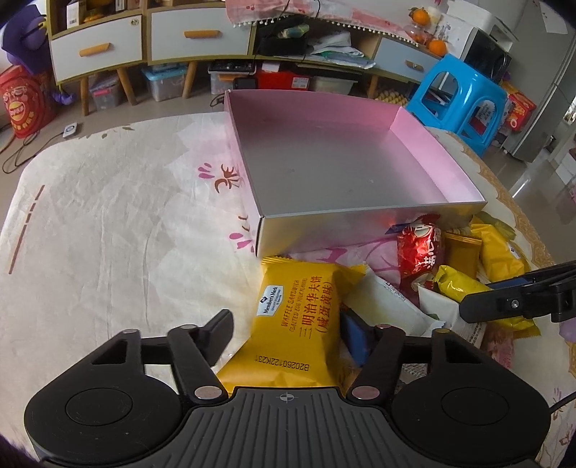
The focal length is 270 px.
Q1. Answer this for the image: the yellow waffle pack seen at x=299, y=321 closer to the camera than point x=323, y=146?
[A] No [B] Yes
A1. B

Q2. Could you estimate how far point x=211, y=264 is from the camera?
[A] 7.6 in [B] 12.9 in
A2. A

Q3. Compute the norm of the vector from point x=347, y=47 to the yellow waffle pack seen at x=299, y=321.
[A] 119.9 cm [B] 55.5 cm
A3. A

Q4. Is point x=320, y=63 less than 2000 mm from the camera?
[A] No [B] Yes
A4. B

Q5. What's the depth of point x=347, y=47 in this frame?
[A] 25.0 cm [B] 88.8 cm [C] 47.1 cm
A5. B

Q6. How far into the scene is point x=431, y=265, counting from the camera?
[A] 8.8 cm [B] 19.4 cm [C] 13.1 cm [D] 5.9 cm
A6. B

